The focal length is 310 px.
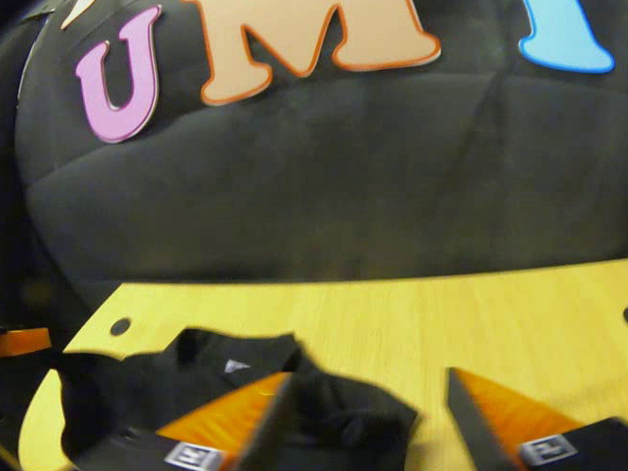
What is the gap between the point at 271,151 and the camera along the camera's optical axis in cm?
46.2

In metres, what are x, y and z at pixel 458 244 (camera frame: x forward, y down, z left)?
(0.438, 0.011, -0.218)

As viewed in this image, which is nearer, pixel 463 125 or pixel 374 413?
pixel 374 413

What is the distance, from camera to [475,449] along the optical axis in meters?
0.08

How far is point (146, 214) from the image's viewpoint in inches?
22.79

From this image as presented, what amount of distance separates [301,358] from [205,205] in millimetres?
351

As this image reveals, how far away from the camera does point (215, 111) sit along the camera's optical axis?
0.45 metres

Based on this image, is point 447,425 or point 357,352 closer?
point 447,425

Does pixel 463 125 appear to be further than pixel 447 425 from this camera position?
Yes

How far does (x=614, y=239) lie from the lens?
0.34 metres

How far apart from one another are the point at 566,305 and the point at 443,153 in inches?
11.51

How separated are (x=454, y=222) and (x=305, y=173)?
236 millimetres

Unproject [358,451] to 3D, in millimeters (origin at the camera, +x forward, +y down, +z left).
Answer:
(201, 205, -31)

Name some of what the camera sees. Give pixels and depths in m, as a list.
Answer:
- yellow wooden table (548, 321): 0.293 m
- black garment (330, 462): 0.196 m

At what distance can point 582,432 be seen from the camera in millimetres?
49

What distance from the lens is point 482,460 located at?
67 millimetres

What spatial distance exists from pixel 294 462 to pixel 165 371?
242 millimetres

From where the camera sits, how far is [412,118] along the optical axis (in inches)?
15.16
